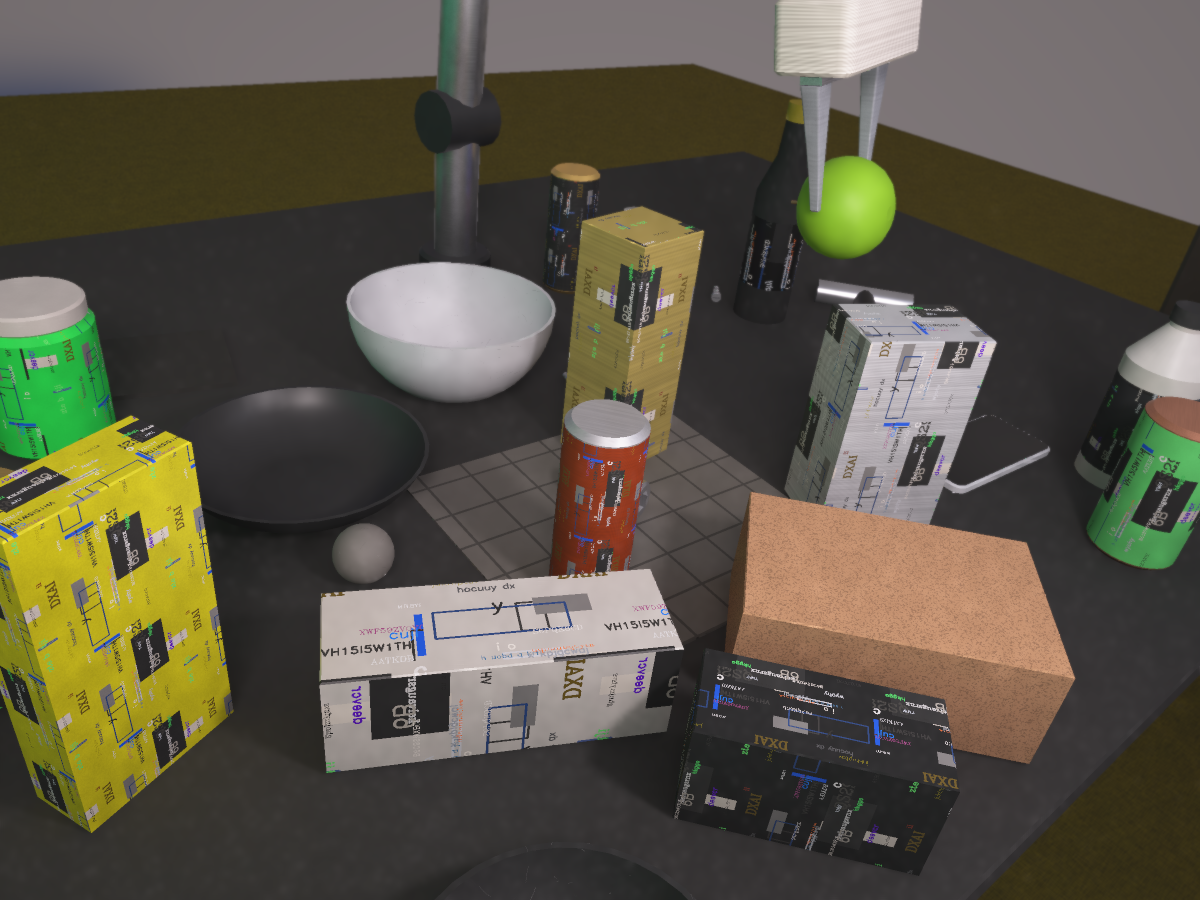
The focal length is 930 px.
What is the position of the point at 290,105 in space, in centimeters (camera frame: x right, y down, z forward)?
(-147.1, -163.7, 442.2)

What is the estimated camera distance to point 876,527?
1.979 ft

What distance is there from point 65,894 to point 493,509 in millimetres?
355

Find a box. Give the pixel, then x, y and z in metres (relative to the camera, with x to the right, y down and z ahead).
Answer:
(108, 617), at (-0.217, 0.074, 0.412)

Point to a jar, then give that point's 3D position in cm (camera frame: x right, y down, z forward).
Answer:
[49,368], at (-38.5, -5.7, 65.1)

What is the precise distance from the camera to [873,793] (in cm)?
45.1

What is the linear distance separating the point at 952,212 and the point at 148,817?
422.0 cm

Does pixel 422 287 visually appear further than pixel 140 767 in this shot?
Yes

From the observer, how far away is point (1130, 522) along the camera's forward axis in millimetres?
706

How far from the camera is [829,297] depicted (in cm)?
109.0

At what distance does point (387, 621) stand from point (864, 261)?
949mm

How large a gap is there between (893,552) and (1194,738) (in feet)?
4.53

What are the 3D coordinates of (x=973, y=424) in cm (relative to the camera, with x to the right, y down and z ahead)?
(35.1, -2.4, 87.4)

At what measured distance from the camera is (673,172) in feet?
4.93

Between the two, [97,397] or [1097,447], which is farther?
[1097,447]

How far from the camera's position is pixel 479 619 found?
501mm

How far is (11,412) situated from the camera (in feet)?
2.17

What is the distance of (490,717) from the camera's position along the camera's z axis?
1.620 ft

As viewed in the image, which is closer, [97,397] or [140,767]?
[140,767]
